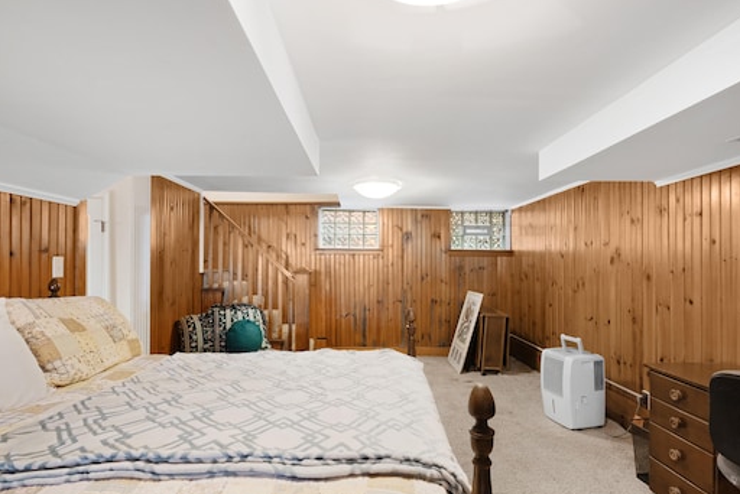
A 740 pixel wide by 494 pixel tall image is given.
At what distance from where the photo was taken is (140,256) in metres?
3.07

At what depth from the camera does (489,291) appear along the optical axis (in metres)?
5.39

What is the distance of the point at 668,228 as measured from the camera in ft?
8.59

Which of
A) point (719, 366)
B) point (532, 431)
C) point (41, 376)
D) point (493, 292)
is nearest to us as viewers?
point (41, 376)

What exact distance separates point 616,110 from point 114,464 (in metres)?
2.60

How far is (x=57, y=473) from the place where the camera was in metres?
1.01

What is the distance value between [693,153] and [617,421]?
222 cm

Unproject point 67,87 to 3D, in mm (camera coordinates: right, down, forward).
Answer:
(-1104, -578, 1409)

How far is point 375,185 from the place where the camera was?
3.43 metres

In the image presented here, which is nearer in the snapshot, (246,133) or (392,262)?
(246,133)

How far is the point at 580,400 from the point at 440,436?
2.24m

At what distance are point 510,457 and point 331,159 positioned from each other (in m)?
2.62

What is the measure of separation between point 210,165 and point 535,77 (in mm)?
2059

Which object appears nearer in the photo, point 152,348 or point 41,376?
point 41,376

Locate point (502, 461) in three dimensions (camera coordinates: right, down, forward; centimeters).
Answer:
(91, 148, 239)

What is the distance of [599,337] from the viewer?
10.9 ft

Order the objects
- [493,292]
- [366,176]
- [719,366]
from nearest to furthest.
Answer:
[719,366]
[366,176]
[493,292]

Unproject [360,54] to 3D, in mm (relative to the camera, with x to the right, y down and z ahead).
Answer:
(-34, -792, 1571)

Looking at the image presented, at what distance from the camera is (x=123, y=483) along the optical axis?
1.00m

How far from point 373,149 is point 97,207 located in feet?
6.83

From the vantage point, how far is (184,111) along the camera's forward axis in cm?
165

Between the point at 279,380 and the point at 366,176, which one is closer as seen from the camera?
the point at 279,380

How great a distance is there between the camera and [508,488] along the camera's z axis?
6.85ft
